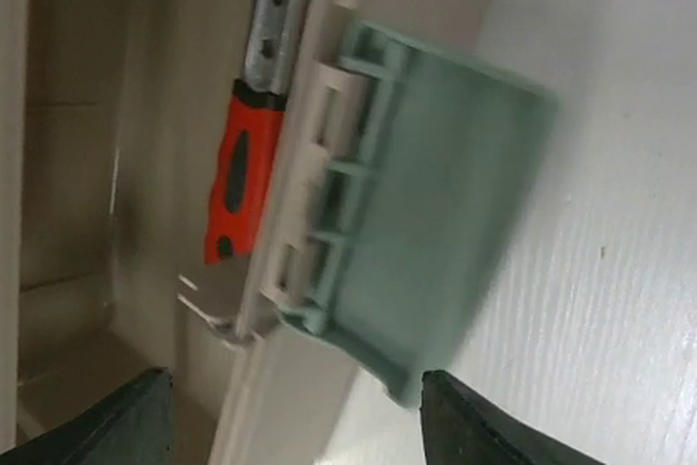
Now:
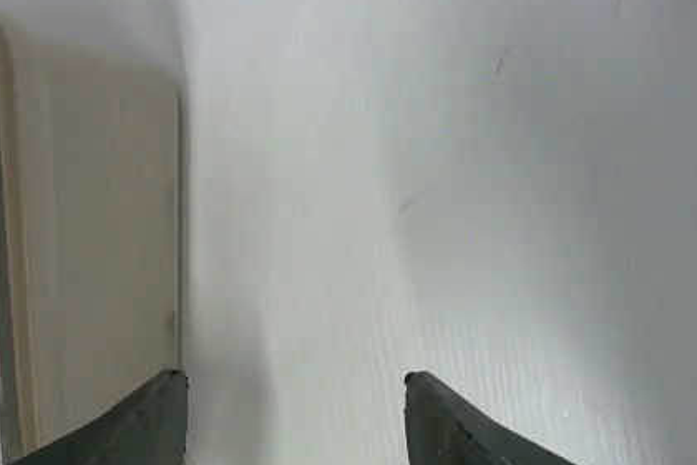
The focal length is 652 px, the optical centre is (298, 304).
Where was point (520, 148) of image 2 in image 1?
out of view
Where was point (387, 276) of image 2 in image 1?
out of view
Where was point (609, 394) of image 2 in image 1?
out of view
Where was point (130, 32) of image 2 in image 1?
out of view
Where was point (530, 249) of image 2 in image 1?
out of view
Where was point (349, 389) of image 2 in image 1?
out of view
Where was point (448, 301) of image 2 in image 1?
out of view
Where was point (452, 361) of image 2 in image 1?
out of view
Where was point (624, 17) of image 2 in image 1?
out of view
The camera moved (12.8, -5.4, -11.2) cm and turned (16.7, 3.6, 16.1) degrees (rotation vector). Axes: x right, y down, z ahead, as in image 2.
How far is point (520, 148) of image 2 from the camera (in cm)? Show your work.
Same point in image 1: out of view, so can't triangulate
Estimated depth ≈ 23.5 cm
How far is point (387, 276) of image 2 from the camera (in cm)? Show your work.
Same point in image 1: out of view, so can't triangulate
Estimated depth ≈ 27.4 cm
